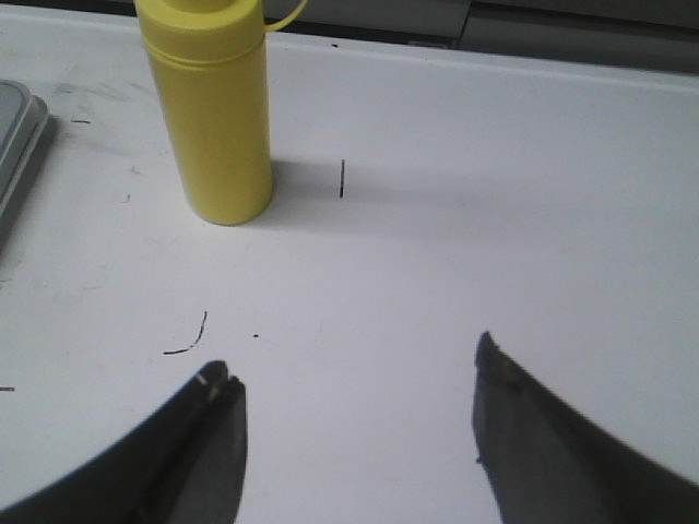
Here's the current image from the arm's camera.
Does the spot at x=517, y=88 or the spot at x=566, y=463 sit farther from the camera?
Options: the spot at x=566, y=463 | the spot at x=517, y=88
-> the spot at x=517, y=88
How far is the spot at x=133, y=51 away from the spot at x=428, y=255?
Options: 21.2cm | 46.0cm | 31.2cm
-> 31.2cm
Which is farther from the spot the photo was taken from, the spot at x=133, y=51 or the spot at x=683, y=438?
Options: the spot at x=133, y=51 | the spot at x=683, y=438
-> the spot at x=133, y=51
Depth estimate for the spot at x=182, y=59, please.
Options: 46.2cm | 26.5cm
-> 26.5cm
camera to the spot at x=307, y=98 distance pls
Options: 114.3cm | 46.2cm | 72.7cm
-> 46.2cm
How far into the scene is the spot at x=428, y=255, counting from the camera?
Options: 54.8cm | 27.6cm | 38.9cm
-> 38.9cm
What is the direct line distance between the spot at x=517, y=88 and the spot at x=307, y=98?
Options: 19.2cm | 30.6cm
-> 19.2cm
